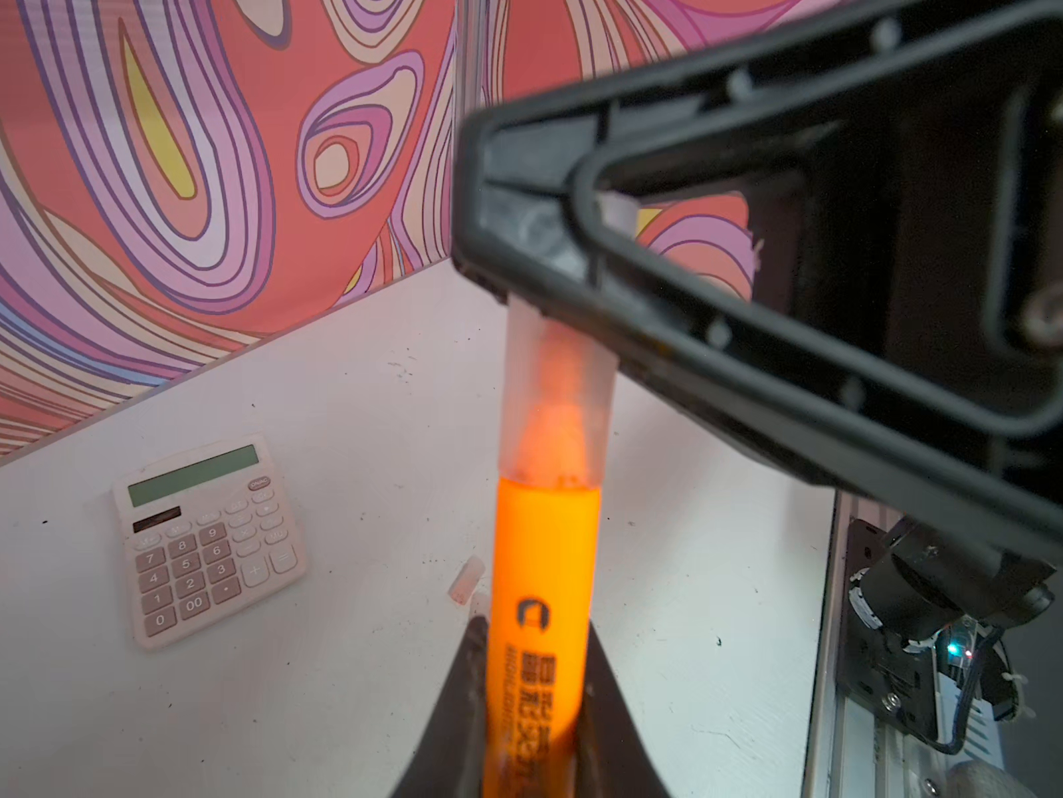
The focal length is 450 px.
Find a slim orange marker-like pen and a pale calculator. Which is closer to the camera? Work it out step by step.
Slim orange marker-like pen: at (542, 749), depth ~ 6.4 cm
Pale calculator: at (214, 550), depth ~ 37.0 cm
Compare the depths: 6.4 < 37.0
Answer: slim orange marker-like pen
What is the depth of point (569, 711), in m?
0.066
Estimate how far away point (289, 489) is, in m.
0.444
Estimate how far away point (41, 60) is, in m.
0.380
